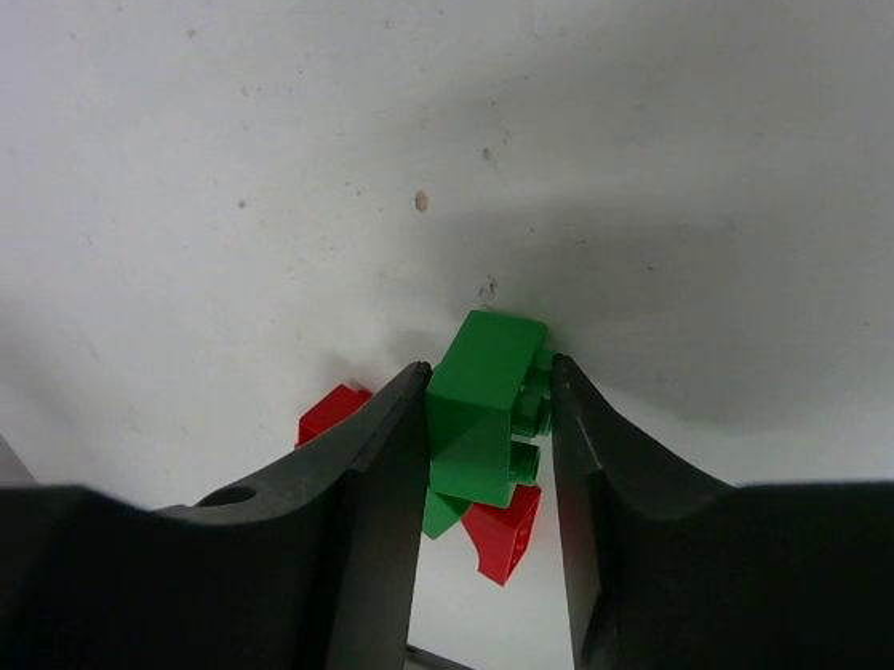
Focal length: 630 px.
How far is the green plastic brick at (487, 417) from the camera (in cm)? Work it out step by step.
Real size ≈ 4.3 cm
Endpoints: (485, 502), (490, 312)
Size in pixels = √((490 − 485)² + (502 − 312)²) = 190 px
Depth = focal length × real size ÷ size in pixels = 630 × 4.3 ÷ 190 = 14.3 cm
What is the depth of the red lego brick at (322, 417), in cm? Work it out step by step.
Real size ≈ 2.3 cm
Endpoints: (297, 438), (357, 390)
Size in pixels = √((357 − 297)² + (438 − 390)²) = 77 px
Depth = focal length × real size ÷ size in pixels = 630 × 2.3 ÷ 77 = 18.8 cm
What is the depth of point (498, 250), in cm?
14.8
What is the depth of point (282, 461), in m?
0.089
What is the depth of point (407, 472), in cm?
9.6
